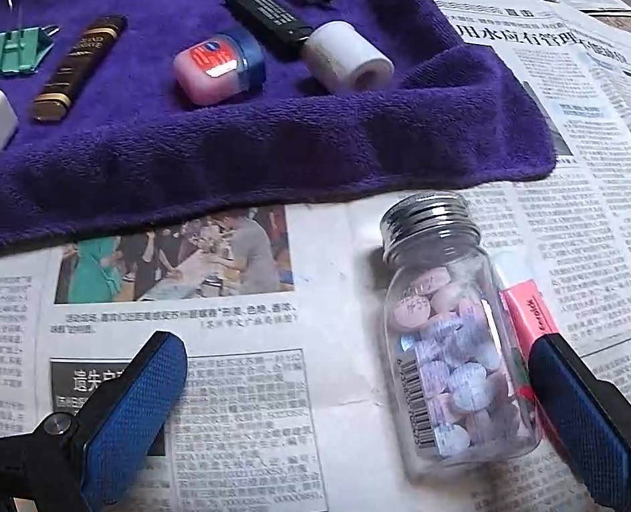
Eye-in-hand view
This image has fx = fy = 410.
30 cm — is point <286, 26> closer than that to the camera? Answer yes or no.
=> yes
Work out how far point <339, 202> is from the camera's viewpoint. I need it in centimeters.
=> 15.4 cm
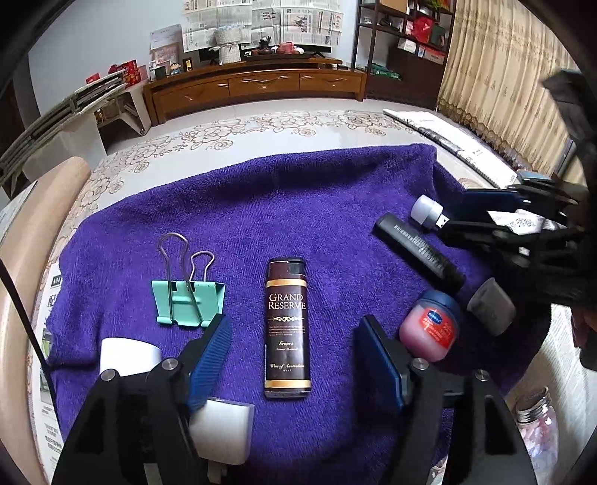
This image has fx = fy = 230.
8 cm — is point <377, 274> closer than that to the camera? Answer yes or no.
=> no
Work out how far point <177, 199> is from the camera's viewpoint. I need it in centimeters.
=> 15.1 cm
